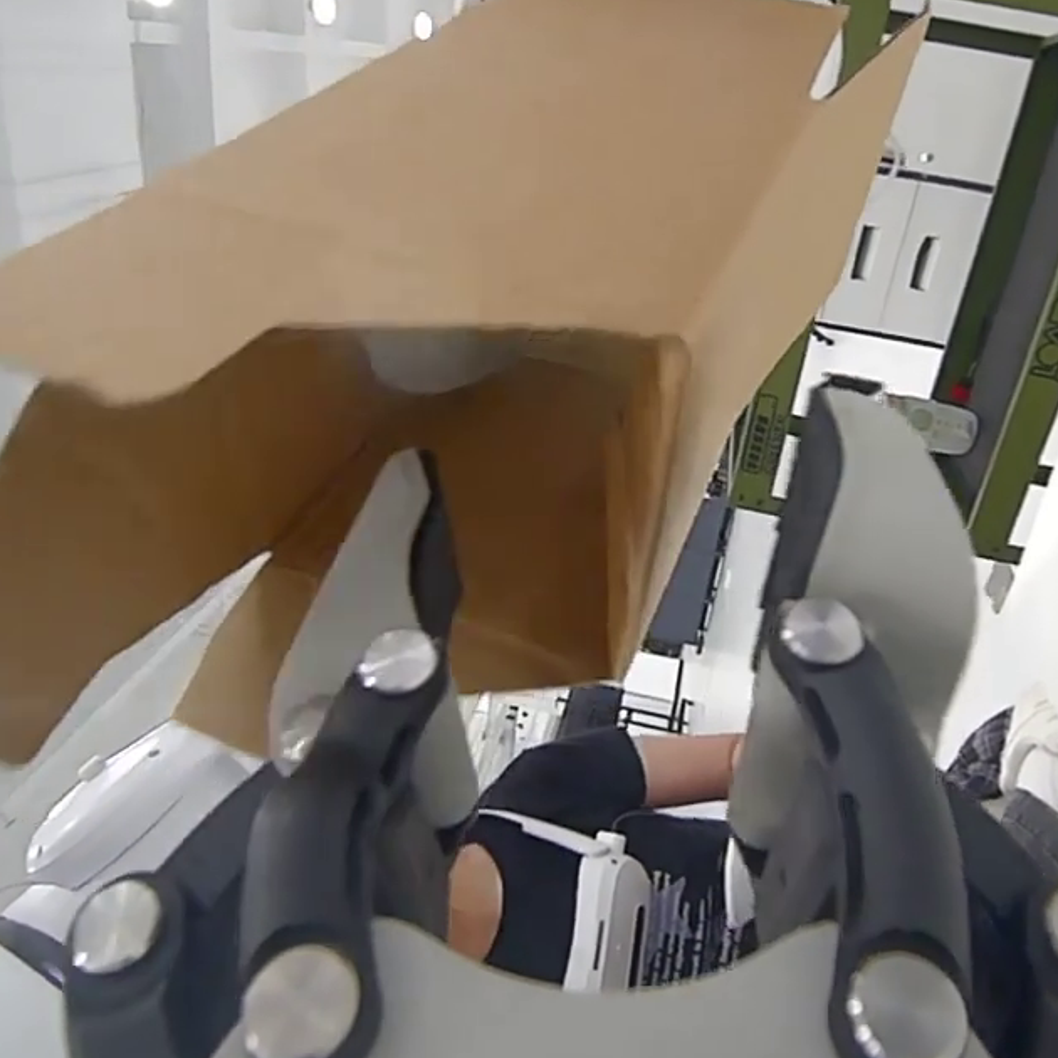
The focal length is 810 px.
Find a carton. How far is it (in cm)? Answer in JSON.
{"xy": [610, 183], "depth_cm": 12.0}
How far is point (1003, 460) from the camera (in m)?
0.95
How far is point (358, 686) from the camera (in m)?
0.09
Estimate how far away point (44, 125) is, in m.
3.71
